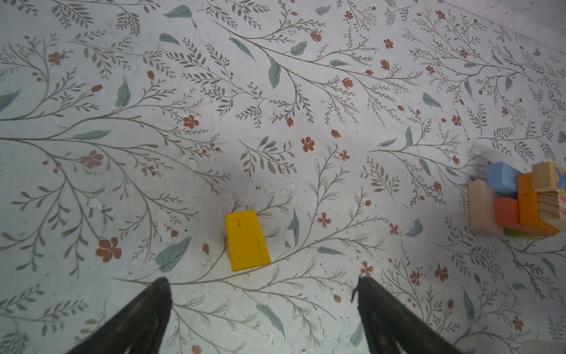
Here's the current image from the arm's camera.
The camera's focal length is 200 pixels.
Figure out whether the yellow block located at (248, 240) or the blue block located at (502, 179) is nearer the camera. It's the yellow block.
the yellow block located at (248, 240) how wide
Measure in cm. It's about 2.9cm across.
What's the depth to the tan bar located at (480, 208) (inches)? Maybe 9.3in.
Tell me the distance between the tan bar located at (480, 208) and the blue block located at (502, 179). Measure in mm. About 39mm apart.
